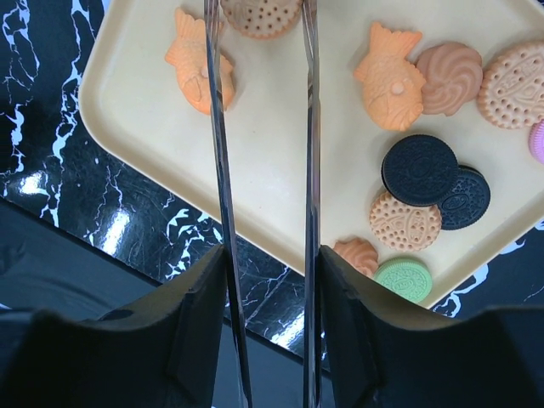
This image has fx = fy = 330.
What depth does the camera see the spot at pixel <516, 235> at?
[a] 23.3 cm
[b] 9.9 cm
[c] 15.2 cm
[a]

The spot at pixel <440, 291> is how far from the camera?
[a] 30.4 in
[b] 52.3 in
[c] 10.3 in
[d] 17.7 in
[c]

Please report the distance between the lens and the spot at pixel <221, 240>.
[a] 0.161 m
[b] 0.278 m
[b]

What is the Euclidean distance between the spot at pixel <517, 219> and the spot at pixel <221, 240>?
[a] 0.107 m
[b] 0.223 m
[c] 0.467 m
[b]

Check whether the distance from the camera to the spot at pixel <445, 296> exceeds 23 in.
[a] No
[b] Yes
[a]

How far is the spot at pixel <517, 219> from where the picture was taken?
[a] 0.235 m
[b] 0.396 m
[a]

